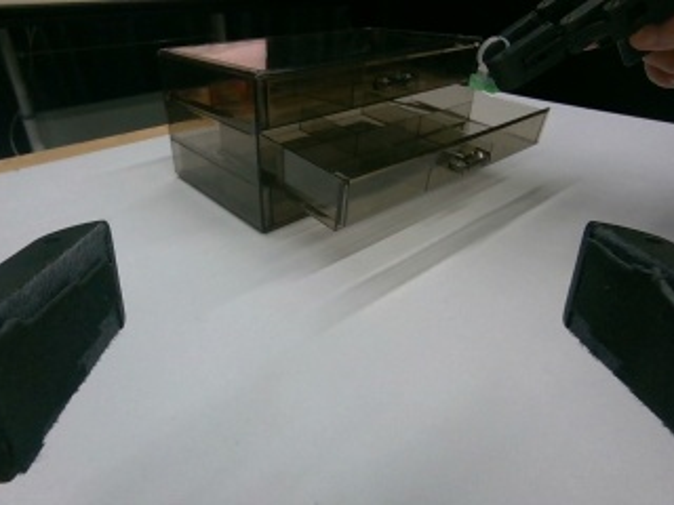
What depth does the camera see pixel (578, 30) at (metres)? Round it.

0.26 m

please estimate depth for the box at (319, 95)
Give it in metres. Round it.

0.29 m

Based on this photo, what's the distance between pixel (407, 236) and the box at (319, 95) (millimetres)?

110 mm

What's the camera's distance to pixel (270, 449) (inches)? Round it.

7 in

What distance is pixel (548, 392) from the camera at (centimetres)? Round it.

20 cm

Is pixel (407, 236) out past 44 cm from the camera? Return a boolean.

false

